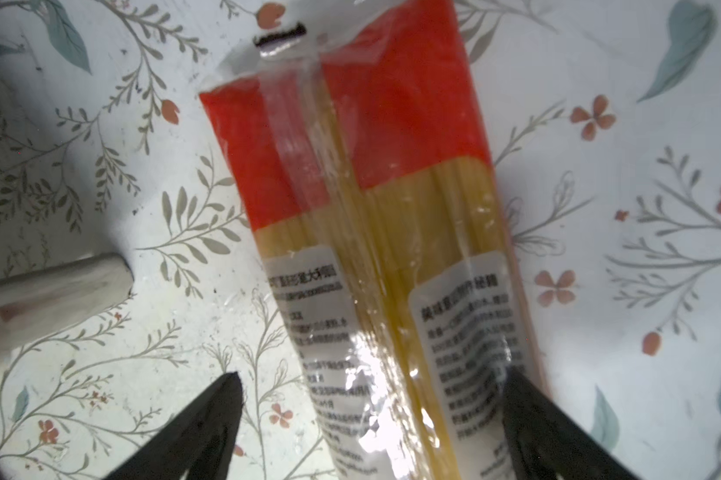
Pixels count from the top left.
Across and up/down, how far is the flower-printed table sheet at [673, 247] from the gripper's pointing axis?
10.0 centimetres to the right / 3.8 centimetres up
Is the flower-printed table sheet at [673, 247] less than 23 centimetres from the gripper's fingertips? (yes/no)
Yes
